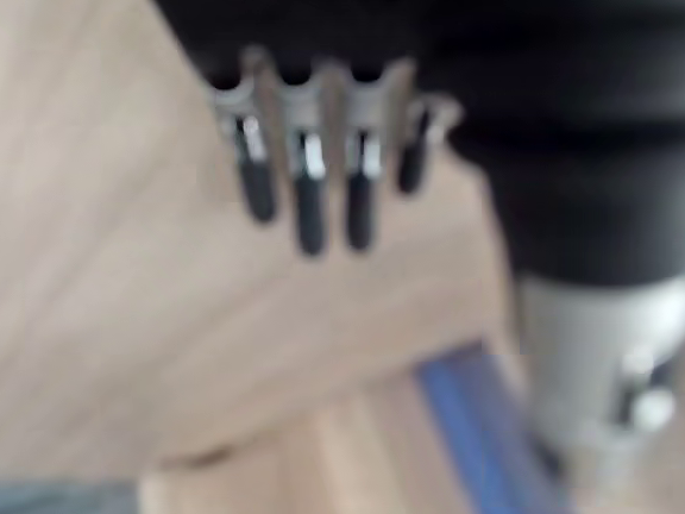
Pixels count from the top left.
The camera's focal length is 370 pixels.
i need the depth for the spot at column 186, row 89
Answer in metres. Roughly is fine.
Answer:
0.16
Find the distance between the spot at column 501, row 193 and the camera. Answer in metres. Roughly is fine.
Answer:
0.09
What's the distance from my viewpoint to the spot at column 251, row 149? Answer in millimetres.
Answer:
148
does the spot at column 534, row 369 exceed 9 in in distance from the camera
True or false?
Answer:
False
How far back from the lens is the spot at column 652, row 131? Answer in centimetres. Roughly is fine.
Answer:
7
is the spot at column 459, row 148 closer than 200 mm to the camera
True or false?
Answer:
True
